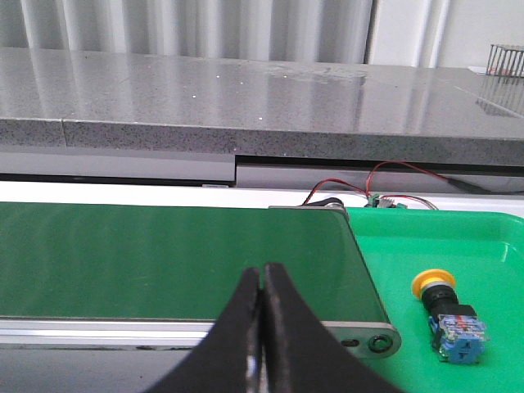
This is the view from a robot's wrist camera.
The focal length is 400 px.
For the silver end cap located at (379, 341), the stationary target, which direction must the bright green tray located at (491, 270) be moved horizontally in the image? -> left
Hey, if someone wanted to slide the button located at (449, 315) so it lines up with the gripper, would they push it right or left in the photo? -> left
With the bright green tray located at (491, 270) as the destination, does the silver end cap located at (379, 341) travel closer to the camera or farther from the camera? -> farther
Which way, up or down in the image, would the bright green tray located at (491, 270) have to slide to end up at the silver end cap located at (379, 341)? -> down
